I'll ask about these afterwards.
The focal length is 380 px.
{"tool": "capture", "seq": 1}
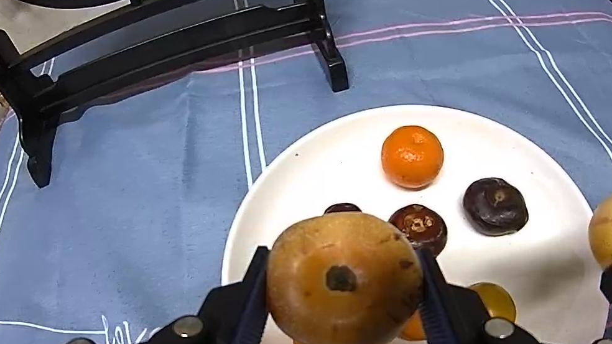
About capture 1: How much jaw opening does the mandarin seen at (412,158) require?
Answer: About 4.5 centimeters.
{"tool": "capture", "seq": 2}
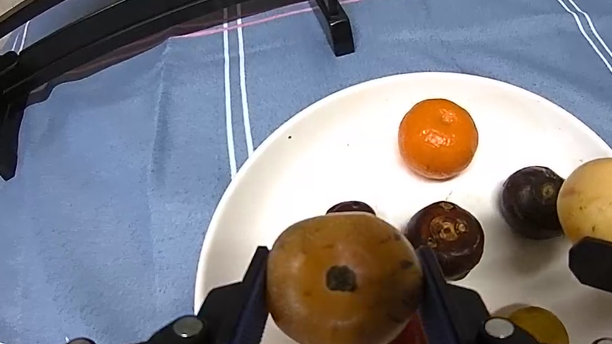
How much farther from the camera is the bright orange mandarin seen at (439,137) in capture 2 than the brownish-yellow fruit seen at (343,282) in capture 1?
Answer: 10.0 centimeters.
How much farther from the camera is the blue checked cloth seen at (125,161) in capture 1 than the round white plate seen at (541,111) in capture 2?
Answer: 10.3 centimeters.
